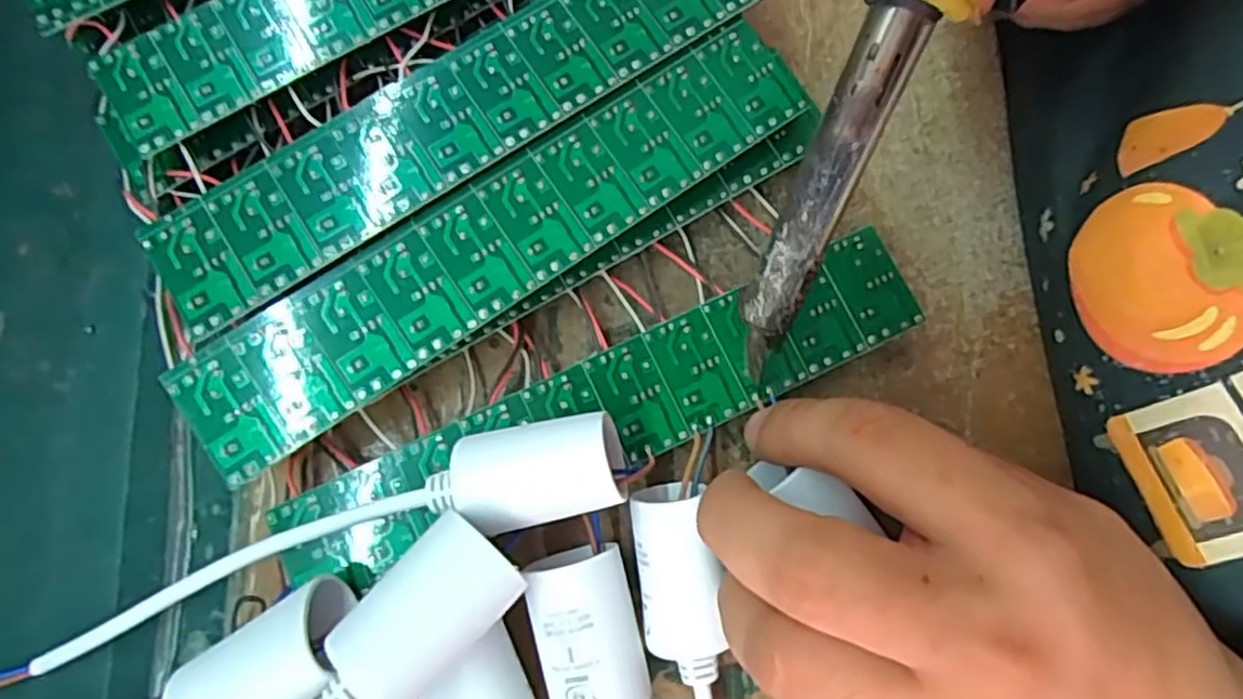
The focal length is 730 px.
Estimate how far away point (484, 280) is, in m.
0.216
